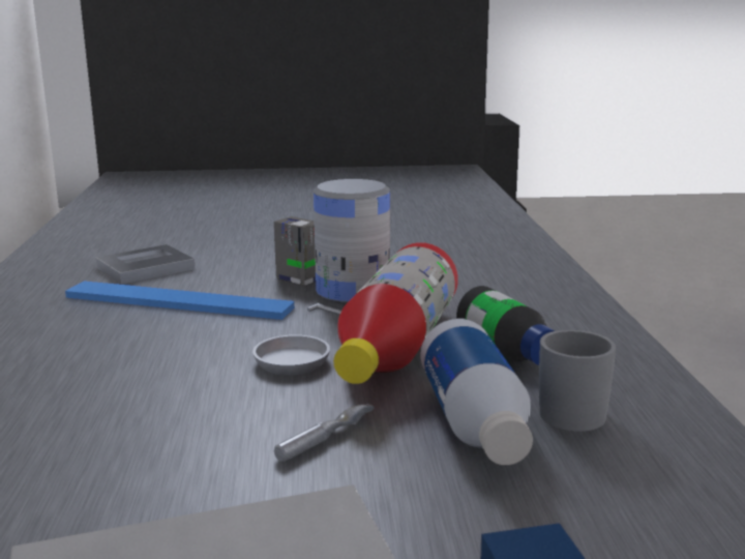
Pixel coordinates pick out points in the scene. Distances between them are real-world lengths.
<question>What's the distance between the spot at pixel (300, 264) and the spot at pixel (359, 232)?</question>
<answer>4.0 inches</answer>
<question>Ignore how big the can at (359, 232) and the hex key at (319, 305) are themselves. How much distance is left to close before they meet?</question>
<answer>0.6 inches</answer>
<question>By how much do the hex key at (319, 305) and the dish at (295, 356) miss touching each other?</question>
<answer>3.2 inches</answer>
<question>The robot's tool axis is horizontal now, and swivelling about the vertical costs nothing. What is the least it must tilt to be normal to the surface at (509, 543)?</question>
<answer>90°</answer>
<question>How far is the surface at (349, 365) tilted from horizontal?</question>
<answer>90°</answer>
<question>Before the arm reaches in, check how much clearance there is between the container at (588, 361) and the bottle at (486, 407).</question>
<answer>0.7 inches</answer>
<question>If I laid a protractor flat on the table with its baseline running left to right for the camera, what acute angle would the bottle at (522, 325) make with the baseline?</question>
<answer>63°</answer>
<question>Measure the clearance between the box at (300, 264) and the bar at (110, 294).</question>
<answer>2.6 inches</answer>
